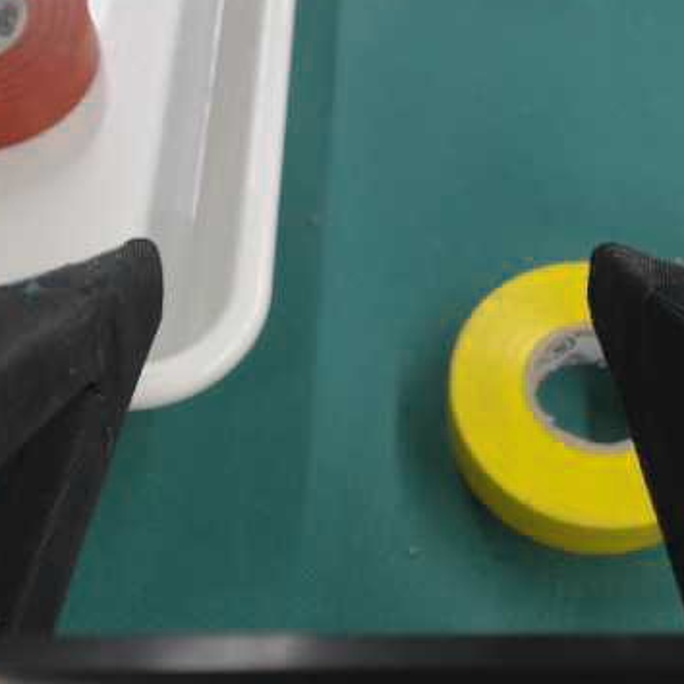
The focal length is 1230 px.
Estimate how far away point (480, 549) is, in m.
0.308
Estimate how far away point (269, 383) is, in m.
0.332
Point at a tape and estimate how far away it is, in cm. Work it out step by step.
Location: (569, 491)
Edge pixels: (500, 286), (574, 552)
Apparent span = sqrt((574 - 500)**2 + (552 - 286)**2) = 276 px
True span ~ 7.0 cm
Depth = focal length * true span / apparent span = 1230 * 7.0 / 276 = 31.2 cm
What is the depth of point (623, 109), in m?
0.386
